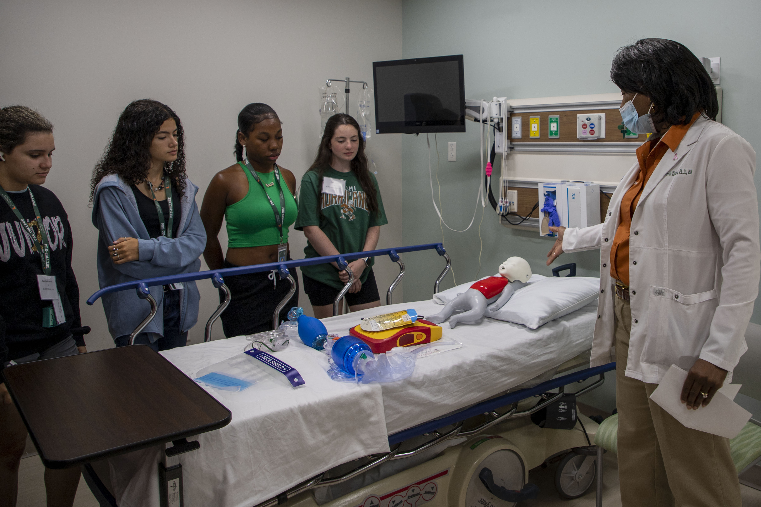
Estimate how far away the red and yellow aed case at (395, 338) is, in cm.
179.5
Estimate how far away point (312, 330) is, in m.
1.77
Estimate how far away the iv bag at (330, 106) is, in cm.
352.3
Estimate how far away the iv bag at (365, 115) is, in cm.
366.8
